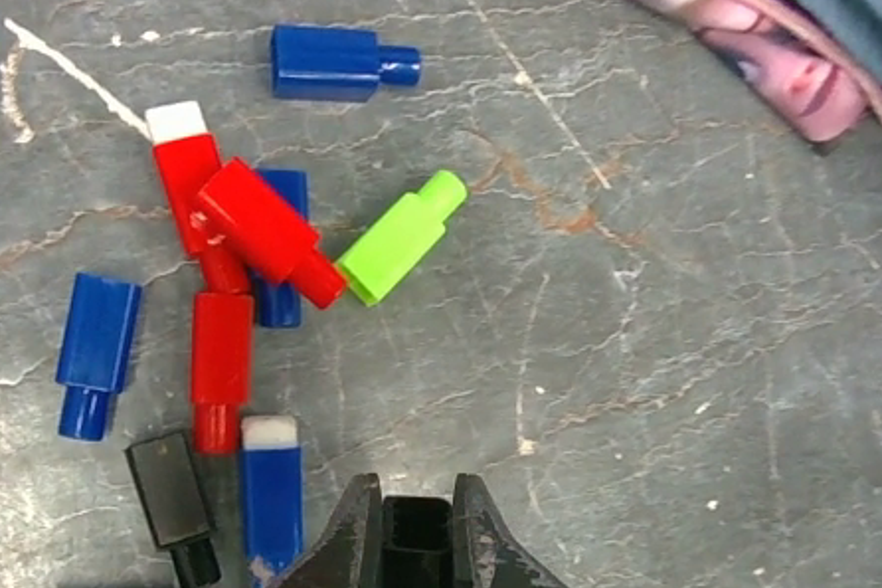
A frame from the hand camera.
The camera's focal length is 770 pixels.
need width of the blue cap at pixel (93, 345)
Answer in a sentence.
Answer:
The blue cap at pixel (93, 345) is roughly 0.5 inches across.
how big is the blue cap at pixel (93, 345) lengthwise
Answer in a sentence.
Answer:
The maximum extent of the blue cap at pixel (93, 345) is roughly 1.3 inches.
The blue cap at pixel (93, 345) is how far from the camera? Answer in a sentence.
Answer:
The blue cap at pixel (93, 345) has a depth from the camera of 6.0 inches.
